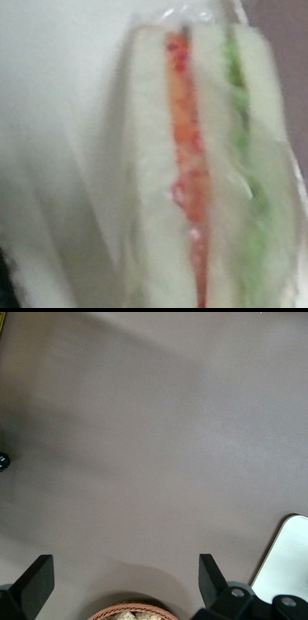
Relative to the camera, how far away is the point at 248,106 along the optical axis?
0.202m

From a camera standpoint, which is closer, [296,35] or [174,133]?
[174,133]

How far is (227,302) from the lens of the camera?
6.11 inches

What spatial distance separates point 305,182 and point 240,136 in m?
0.066

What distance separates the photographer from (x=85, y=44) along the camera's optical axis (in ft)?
0.774

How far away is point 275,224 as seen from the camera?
0.576 feet

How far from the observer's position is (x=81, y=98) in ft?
0.776

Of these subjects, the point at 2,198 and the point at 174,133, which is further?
the point at 2,198

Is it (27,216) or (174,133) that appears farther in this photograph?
(27,216)

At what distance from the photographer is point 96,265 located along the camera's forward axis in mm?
239

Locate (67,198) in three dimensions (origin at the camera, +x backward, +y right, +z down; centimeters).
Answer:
(-23.7, -3.1, 1.7)

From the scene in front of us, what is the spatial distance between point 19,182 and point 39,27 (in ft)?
0.187

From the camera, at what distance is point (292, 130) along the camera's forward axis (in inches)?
9.67

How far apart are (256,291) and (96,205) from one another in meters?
0.094

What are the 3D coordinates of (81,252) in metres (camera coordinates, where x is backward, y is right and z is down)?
(-0.238, -0.026, 0.037)

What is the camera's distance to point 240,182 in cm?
18.0

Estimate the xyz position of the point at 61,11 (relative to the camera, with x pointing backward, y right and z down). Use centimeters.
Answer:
(-23.5, -3.3, -5.3)

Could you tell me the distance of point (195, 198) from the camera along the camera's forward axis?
17.5cm

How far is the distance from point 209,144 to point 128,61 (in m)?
0.062

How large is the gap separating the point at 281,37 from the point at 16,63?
0.102 m

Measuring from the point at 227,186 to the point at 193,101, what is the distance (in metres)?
0.036
